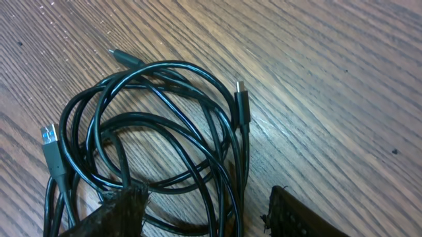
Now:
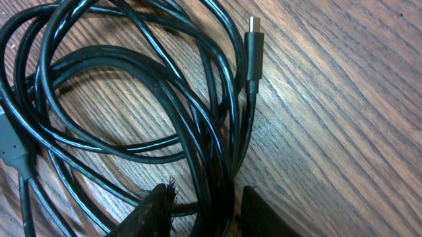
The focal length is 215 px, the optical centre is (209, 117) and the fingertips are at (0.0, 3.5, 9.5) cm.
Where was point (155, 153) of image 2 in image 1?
[178, 185]
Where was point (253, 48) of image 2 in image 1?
[242, 100]
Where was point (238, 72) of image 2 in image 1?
[232, 117]
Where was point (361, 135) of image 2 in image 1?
[327, 159]
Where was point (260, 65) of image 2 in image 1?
[248, 111]
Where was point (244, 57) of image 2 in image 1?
[236, 107]
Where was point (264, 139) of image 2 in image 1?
[255, 166]
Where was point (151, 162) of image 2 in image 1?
[176, 193]
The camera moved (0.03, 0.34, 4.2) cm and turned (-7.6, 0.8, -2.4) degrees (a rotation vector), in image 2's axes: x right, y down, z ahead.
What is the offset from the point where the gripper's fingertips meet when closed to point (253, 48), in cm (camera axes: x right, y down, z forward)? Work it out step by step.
In image 1: (242, 100)
Lens distortion: small
With the camera's turn undone = (242, 100) rotated by (7.6, -0.8, 2.4) degrees = (241, 72)
Shift in y = 72 - 48 = 24 px
Pixels from centre = 72 - 117 = -45 px
Depth = (focal length * move down - pixels from centre * move ahead) / shift = (215 * 0.34 - (-45) * 4.2) / 24 = (73.1 - (-189)) / 24 = 262.1 / 24 = 10.9 cm
Right of the camera = (x - centre x) * depth / focal length = (253 - 209) * 10.9 / 215 = 2.2 cm
Down from the camera = (y - centre y) * depth / focal length = (48 - 117) * 10.9 / 215 = -3.5 cm
From the fingertips = (right, down, depth) - fingertips = (2.2, -3.5, 10.9) - (0.0, 3.5, 9.5) = (2.2, -7.0, 1.4) cm
Would closing now pinch that exact spot? no
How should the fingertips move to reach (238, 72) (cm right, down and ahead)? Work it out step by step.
In image 1: (232, 117)
Lens distortion: small
With the camera's turn undone = (232, 117) rotated by (7.6, -0.8, 2.4) degrees = (230, 89)
Shift in y = 89 - 72 = 17 px
Pixels from centre = 89 - 117 = -28 px
Depth = (focal length * move down - pixels from centre * move ahead) / shift = (215 * 0.34 - (-28) * 4.2) / 17 = (73.1 - (-117.6)) / 17 = 190.7 / 17 = 11.2 cm
Right of the camera = (x - centre x) * depth / focal length = (238 - 209) * 11.2 / 215 = 1.5 cm
Down from the camera = (y - centre y) * depth / focal length = (72 - 117) * 11.2 / 215 = -2.3 cm
From the fingertips = (right, down, depth) - fingertips = (1.5, -2.3, 11.2) - (0.0, 3.5, 9.5) = (1.5, -5.8, 1.7) cm
Would closing now pinch that exact spot? no
